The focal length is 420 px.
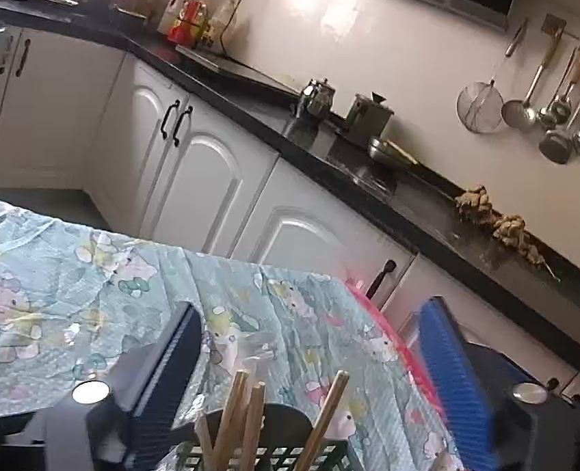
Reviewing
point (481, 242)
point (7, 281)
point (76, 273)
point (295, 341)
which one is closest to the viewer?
point (7, 281)

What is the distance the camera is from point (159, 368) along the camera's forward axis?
91 millimetres

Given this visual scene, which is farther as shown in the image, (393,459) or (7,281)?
(393,459)

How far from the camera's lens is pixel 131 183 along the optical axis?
1358mm

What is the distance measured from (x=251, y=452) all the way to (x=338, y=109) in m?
1.395

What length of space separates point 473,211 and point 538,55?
56.2cm

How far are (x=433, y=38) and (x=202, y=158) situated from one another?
0.862 m

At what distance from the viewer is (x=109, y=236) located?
59.9cm

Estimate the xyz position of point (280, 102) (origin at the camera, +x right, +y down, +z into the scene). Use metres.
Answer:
(-0.032, -0.433, 1.334)

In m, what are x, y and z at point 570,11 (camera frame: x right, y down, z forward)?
(0.876, -0.689, 0.966)

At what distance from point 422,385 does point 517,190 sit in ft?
2.612

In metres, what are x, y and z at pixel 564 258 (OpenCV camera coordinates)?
(0.808, 0.078, 1.056)

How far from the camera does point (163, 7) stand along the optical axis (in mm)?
1719

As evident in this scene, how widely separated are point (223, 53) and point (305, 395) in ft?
5.517

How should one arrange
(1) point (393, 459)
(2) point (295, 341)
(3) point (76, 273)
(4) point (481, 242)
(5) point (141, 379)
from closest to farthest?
(5) point (141, 379) < (1) point (393, 459) < (3) point (76, 273) < (2) point (295, 341) < (4) point (481, 242)

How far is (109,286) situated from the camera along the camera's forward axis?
0.503m

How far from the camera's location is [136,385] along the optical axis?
8.4cm

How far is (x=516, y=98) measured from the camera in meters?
1.109

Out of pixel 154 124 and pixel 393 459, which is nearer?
pixel 393 459

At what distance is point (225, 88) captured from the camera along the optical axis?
1.129 meters

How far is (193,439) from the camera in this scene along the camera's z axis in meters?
0.241

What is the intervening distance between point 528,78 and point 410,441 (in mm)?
1118

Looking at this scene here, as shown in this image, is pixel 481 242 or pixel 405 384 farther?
pixel 481 242
